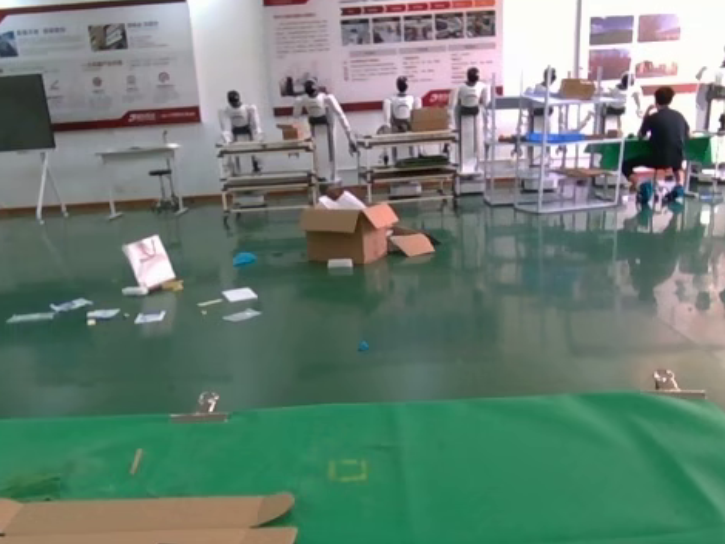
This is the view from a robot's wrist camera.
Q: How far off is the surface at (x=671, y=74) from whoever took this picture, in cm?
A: Approx. 632.8 cm
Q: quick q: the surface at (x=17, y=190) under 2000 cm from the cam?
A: Yes
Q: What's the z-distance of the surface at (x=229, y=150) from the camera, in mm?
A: Approx. 6297 mm
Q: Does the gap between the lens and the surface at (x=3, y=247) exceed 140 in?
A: Yes
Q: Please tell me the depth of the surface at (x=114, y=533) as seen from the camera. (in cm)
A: Approx. 52.0 cm
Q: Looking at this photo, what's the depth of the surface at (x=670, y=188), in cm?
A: Approx. 631.4 cm
